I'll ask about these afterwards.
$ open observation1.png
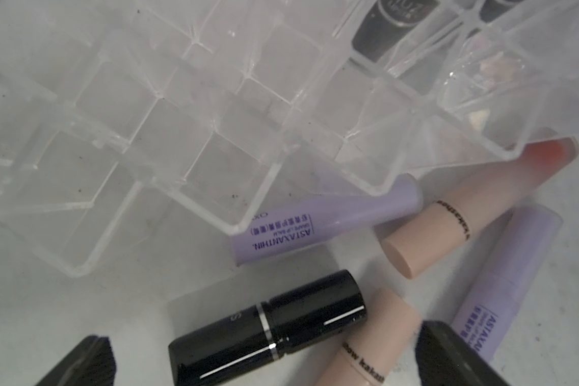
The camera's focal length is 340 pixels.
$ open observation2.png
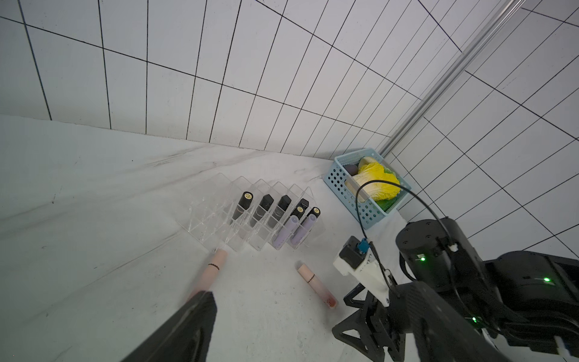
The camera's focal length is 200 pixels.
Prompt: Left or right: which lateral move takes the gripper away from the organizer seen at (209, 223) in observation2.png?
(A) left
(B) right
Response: (B)

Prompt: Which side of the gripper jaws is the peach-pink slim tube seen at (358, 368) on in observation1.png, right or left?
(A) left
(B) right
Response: (B)

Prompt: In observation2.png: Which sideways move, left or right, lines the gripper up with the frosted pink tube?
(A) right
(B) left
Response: (A)

